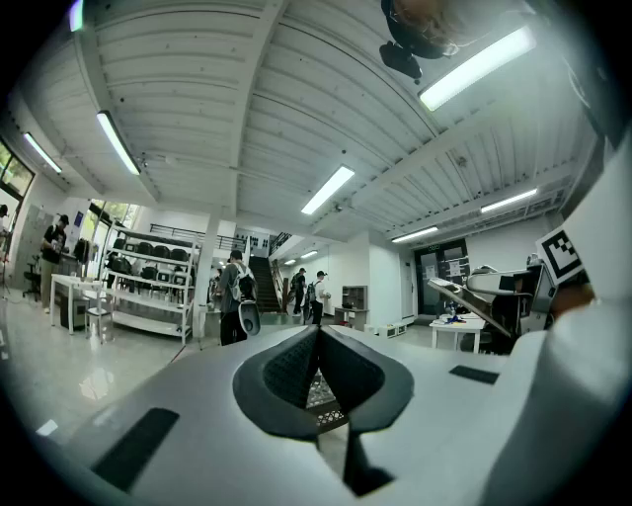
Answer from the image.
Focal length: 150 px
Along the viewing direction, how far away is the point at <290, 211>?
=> approximately 3.337 metres
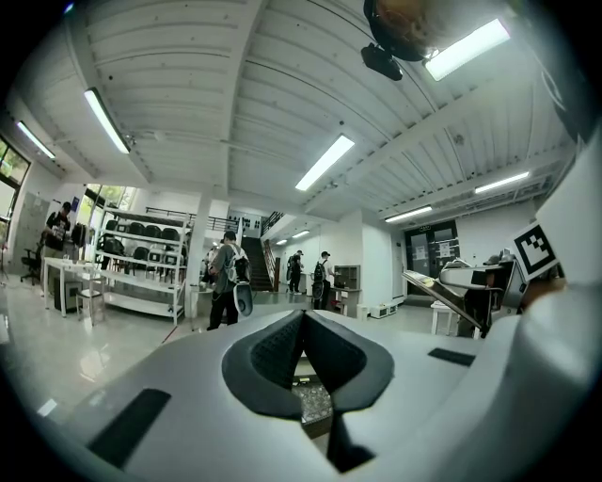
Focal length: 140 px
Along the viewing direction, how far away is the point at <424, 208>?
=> approximately 2.421 metres
